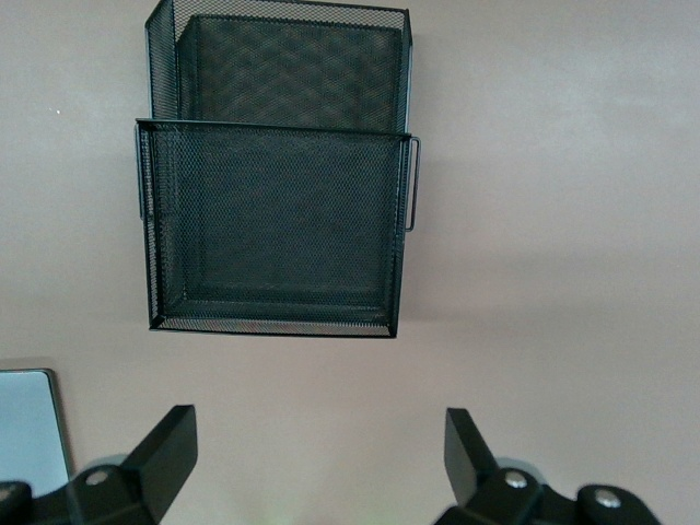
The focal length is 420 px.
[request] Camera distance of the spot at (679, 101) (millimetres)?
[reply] 528 millimetres.
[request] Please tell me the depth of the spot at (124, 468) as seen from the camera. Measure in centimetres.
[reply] 11 centimetres.
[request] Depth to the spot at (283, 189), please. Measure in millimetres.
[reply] 515 millimetres.
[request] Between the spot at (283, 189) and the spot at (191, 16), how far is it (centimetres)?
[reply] 22 centimetres.
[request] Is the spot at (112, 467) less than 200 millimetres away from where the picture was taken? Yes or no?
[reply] Yes.
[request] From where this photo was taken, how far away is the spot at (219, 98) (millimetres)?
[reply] 509 millimetres.
